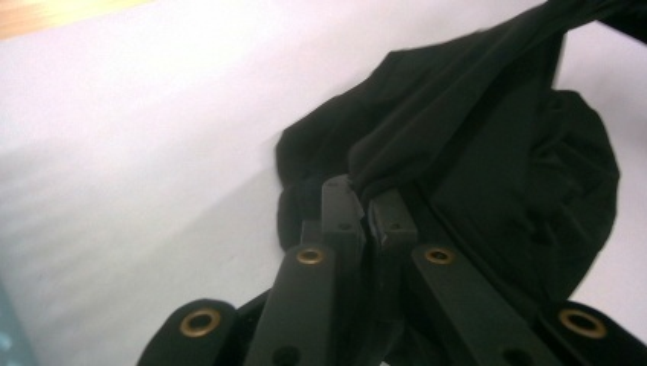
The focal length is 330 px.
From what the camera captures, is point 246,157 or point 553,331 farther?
point 246,157

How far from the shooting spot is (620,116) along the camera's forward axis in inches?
12.76

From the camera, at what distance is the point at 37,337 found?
15.7 centimetres

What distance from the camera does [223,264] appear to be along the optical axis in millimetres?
189

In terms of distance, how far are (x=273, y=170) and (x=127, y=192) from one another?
9.3 centimetres

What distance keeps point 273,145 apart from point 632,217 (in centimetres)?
28.1

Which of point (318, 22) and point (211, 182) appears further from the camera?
point (318, 22)

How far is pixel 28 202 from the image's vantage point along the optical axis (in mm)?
192

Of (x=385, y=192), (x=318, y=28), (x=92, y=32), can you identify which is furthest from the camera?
(x=318, y=28)

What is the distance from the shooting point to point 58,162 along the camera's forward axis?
0.209m

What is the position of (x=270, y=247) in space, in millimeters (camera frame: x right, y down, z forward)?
(-31, 39, 199)

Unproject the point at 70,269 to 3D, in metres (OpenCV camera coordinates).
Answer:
(-0.135, 0.047, 0.175)

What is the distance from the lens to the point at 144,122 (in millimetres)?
236

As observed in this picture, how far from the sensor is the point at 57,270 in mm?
174

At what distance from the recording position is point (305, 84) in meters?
0.283

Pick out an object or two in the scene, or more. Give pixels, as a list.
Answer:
- cloth [489, 176]

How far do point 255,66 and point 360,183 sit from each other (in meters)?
0.216

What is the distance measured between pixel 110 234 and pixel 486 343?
203 millimetres
